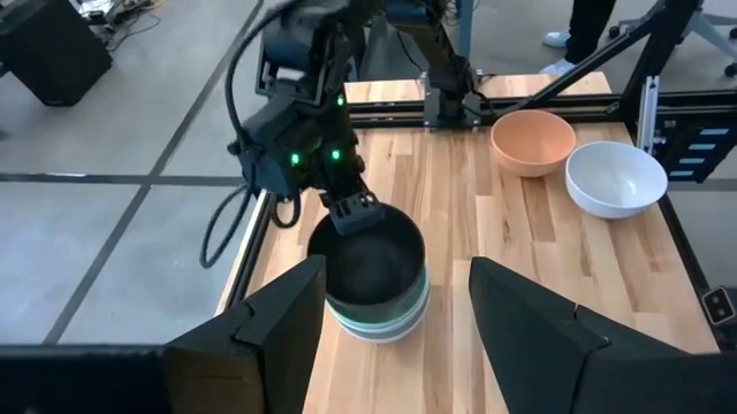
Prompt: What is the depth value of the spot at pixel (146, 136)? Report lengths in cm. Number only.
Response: 245.6

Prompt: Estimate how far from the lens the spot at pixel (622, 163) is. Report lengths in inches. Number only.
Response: 25.7

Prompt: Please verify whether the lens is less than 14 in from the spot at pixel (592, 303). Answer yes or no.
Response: no

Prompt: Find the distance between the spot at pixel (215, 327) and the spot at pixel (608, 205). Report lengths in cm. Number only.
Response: 66.2

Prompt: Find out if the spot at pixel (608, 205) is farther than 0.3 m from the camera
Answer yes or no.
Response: yes

